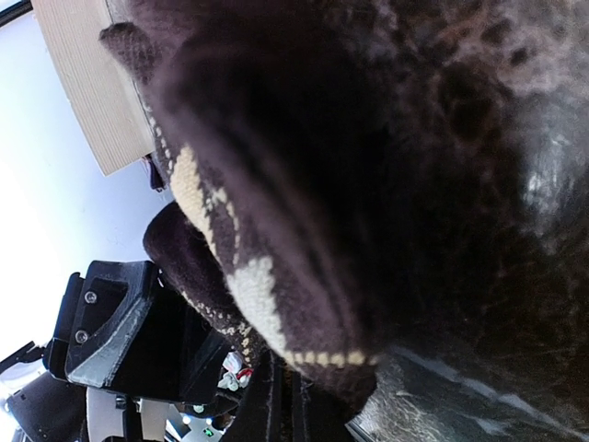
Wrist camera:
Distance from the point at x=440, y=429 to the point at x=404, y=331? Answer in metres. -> 0.042
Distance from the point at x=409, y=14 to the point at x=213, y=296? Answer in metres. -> 0.076
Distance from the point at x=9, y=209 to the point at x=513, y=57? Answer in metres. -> 0.886
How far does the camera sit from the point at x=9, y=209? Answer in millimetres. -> 568
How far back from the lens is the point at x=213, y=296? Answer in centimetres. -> 8.1
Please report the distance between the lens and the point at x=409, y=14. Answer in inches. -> 1.0
